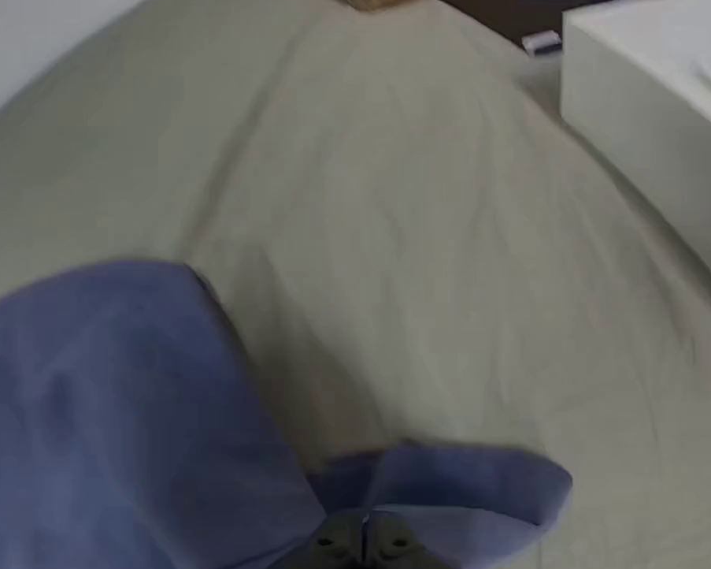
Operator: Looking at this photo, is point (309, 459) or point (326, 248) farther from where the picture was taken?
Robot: point (326, 248)
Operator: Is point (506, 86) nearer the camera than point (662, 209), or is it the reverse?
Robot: point (662, 209)
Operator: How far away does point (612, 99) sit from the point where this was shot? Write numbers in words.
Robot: eighteen centimetres
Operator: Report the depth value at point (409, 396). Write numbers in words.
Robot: seventeen centimetres
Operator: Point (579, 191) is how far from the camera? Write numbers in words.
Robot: twenty centimetres
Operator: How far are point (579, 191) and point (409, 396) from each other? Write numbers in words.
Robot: thirteen centimetres
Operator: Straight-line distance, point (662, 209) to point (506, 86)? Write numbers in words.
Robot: twelve centimetres
